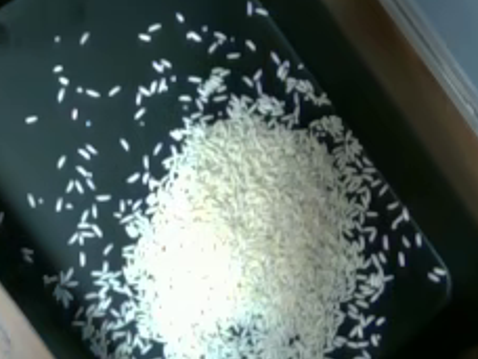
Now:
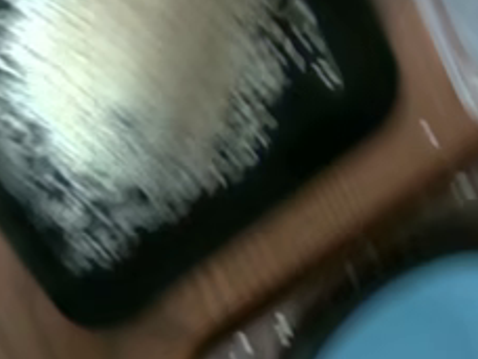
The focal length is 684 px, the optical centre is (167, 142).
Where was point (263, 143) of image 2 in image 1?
[372, 341]
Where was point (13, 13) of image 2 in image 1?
[136, 246]
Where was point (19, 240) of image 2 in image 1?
out of view
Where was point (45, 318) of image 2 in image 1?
out of view
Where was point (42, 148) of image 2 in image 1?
out of view
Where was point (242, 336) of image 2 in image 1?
out of view
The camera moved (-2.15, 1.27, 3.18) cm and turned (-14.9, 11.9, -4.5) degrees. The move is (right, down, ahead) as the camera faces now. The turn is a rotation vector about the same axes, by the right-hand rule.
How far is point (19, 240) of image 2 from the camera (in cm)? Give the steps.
Match in image 1: out of view, so can't triangulate
Depth ≈ 31.2 cm
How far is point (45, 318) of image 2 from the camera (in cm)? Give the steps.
Match in image 1: out of view, so can't triangulate
Depth ≈ 32.7 cm
